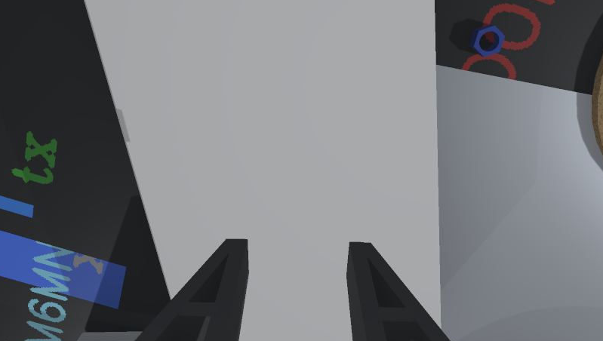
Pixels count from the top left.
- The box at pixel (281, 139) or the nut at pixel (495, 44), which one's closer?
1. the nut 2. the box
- 2.
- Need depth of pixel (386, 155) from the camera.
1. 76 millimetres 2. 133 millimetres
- 2.
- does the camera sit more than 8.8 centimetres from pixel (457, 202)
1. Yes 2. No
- 1.
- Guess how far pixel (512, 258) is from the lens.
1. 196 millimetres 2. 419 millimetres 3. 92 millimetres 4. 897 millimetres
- 1.
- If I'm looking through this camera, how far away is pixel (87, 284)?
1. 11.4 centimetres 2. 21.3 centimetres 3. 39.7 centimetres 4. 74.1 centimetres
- 2.
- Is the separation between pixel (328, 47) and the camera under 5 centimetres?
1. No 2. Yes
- 1.
